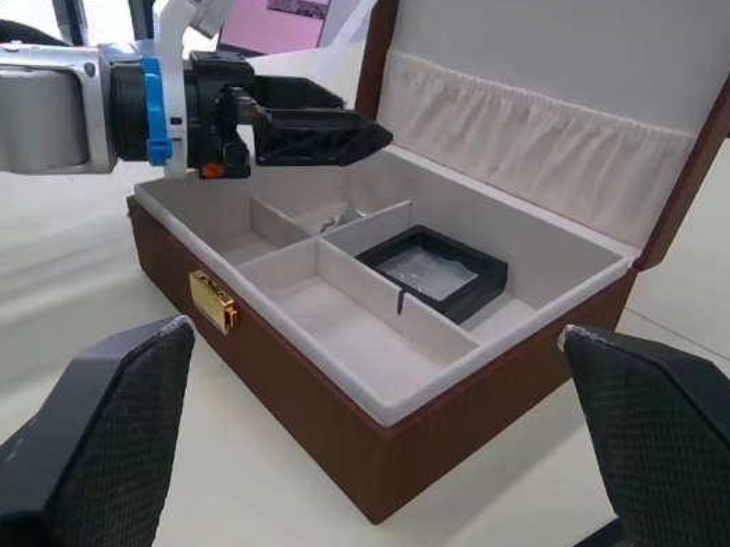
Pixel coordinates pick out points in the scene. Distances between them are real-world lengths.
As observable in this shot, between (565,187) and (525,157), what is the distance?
0.032 m

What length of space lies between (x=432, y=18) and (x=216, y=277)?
0.793 feet

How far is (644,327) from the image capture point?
1.034 feet

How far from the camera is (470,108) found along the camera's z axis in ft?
1.150

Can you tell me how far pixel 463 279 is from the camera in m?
0.320

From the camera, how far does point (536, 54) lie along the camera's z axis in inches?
12.51

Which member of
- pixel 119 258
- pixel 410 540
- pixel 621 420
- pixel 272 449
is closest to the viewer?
pixel 621 420

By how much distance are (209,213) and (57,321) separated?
0.359 ft

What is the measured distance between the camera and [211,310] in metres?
0.246

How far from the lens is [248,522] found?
20.0 centimetres

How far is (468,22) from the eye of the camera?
1.150 feet

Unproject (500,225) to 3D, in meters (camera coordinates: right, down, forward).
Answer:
(0.078, -0.028, 0.319)

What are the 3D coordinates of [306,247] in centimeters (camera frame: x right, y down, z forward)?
(-3.4, -1.5, 31.7)

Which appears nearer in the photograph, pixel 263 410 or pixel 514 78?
pixel 263 410

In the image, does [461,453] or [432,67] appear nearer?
[461,453]

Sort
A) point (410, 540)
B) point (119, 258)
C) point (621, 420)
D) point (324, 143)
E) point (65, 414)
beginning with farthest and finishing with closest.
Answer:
1. point (119, 258)
2. point (324, 143)
3. point (410, 540)
4. point (621, 420)
5. point (65, 414)

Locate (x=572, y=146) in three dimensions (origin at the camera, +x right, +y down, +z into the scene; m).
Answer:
(0.114, -0.070, 0.304)

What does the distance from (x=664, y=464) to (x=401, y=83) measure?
35.4 centimetres

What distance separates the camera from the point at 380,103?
0.408 metres

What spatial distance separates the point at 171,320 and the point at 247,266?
0.651 feet

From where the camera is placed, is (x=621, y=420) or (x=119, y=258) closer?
(x=621, y=420)

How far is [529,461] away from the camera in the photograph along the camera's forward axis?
0.233 meters

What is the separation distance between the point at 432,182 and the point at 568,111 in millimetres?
87
